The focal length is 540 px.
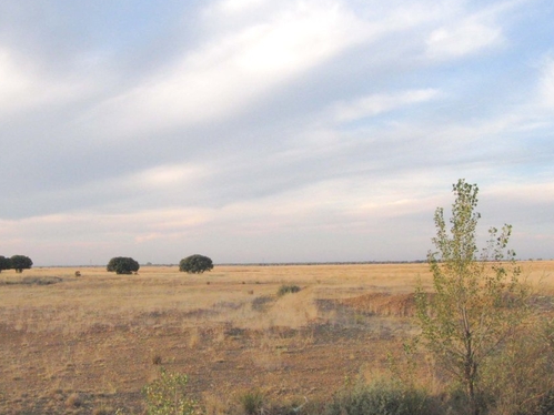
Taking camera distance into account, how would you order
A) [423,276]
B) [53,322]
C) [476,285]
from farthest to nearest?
[423,276], [53,322], [476,285]

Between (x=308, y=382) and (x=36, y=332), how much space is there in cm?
1205

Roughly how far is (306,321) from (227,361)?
7535mm

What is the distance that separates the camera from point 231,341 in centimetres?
1720

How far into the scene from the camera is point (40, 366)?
13.9 m

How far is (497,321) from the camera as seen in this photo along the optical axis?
764cm

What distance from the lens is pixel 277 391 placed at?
10.9 meters

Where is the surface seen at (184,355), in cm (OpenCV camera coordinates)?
(-257, 414, 1514)

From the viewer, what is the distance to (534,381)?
26.4ft

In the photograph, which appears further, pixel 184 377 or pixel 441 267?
pixel 441 267

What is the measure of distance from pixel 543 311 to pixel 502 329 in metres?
2.66

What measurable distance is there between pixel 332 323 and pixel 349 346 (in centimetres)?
463

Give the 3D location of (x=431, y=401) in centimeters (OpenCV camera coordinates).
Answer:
(254, 319, 887)

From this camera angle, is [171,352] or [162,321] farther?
[162,321]

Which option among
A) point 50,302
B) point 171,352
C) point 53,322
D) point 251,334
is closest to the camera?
point 171,352

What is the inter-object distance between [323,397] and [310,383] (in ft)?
4.80

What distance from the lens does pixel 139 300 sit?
107 ft

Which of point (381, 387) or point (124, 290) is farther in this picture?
point (124, 290)

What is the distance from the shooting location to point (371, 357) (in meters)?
14.4

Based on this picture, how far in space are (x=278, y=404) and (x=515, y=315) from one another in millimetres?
4538

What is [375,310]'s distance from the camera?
2494cm

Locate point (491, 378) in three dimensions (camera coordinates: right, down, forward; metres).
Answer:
(3.14, 2.52, 7.87)

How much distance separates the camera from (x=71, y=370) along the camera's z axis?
13.5m
